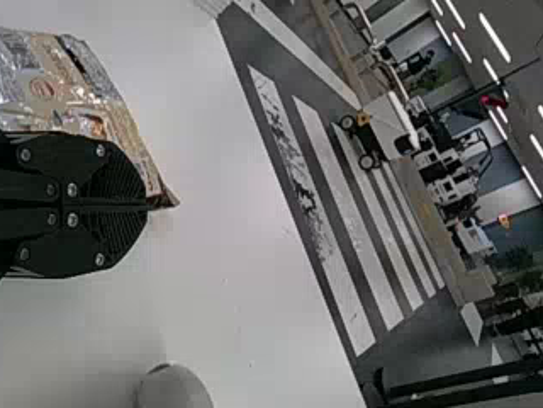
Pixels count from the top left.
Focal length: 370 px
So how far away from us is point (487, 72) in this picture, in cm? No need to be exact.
about 986 centimeters
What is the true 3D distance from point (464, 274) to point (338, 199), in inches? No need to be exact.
about 182 inches
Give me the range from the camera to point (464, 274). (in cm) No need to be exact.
about 670 centimeters
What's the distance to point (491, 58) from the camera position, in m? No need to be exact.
about 8.90 meters
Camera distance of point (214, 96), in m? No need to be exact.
about 0.56 meters
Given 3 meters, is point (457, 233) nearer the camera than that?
nope
